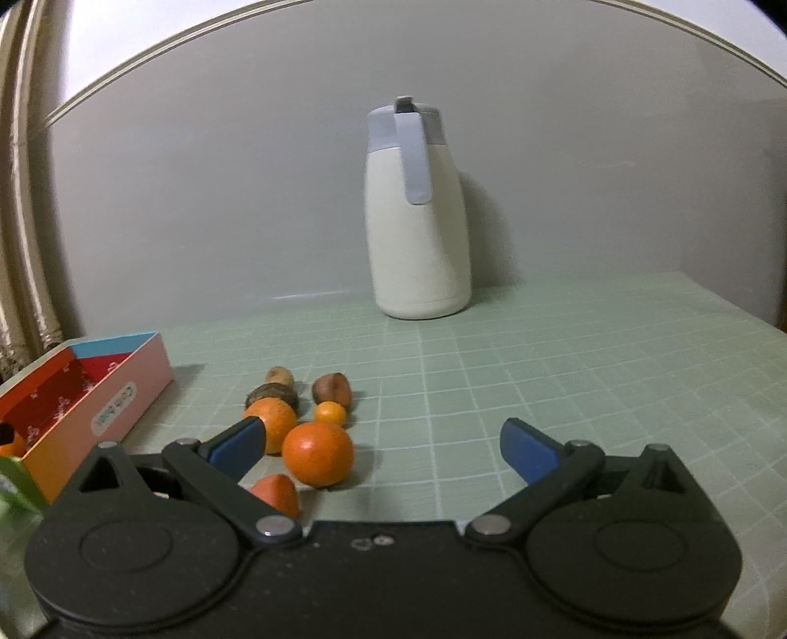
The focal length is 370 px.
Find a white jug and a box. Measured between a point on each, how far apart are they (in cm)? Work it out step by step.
White jug: pixel (417, 220), depth: about 40.0 cm
Box: pixel (98, 403), depth: about 23.2 cm
Offset across the image: about 33.1 cm
Depth offset = 40.0 - 23.2 = 16.8 cm
Distance = sqrt(offset across the image^2 + depth offset^2) = sqrt(33.1^2 + 16.8^2) = 37.1 cm
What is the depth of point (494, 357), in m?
0.34
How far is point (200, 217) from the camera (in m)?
0.55
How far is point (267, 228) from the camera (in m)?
0.55
